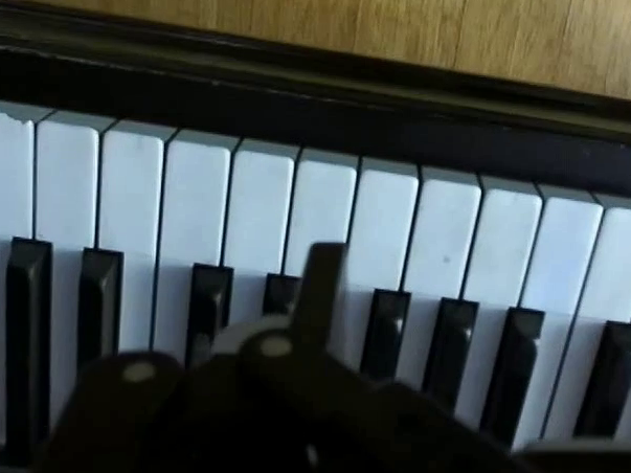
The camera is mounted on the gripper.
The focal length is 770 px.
pixel column 528, row 15 depth (from camera) ... 963 mm.
measured distance pixel column 528, row 15 to the keys seen at column 448, row 225 ... 766 mm.
true distance pixel column 608, row 114 to pixel column 138, row 216 ... 197 mm.
measured depth of the keys seen at column 448, row 225 ... 290 mm.
